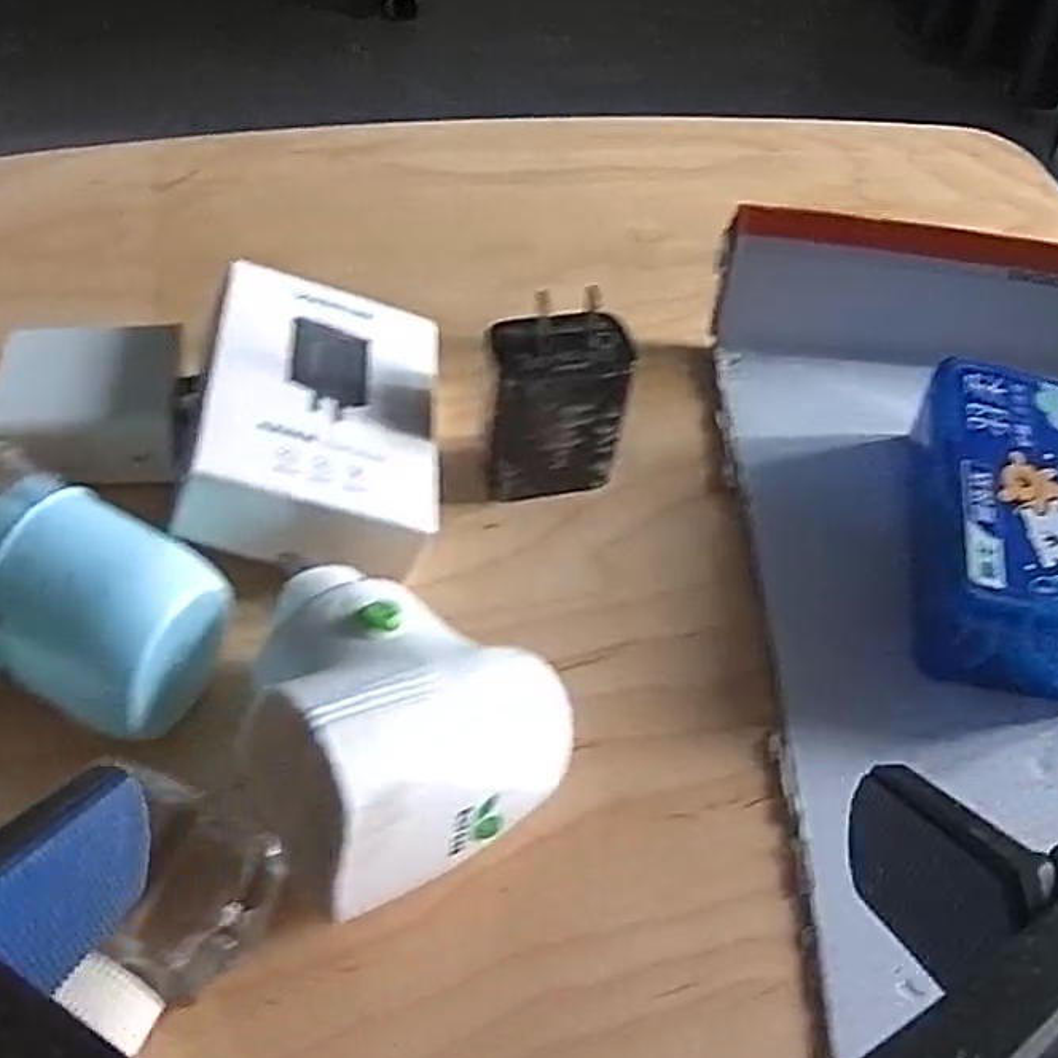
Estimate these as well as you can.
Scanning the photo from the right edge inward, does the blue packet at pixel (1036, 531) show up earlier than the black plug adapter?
Yes.
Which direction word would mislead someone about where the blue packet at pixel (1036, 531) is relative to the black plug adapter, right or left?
Left.
